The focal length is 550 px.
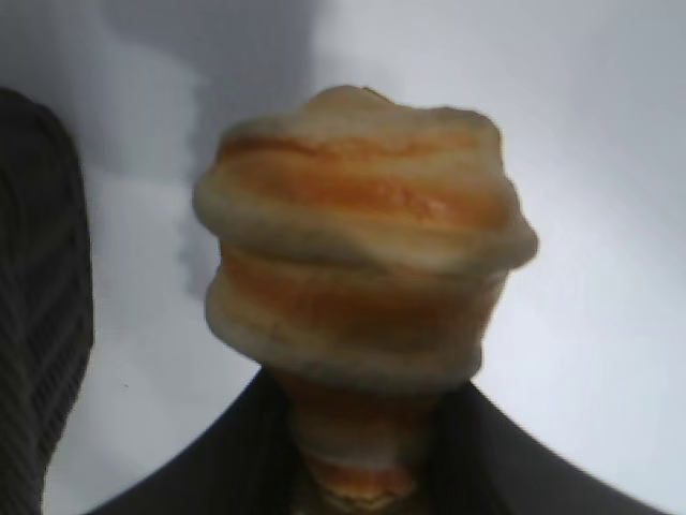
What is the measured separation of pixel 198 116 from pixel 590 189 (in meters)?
0.207

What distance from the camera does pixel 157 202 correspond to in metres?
0.298

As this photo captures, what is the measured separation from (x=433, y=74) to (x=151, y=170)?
0.157 meters

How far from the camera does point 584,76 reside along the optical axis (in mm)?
283

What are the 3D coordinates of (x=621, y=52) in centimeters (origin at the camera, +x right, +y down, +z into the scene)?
(13.9, -9.8, 28.0)

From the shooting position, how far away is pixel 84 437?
312 millimetres

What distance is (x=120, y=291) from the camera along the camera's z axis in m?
0.305

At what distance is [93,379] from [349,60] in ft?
0.735

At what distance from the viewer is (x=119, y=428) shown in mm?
311

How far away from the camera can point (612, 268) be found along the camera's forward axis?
0.290 m

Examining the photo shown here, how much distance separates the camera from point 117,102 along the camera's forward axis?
29.2cm

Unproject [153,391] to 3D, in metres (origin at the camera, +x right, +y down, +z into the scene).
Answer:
(-0.108, 0.082, 0.310)

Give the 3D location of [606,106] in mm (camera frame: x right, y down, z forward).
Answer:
(133, -71, 285)

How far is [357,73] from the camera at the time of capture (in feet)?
0.930

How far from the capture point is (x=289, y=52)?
0.928 ft

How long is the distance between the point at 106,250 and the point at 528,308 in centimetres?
23.1

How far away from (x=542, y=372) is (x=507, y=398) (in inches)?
0.93

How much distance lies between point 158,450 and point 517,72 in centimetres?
28.2
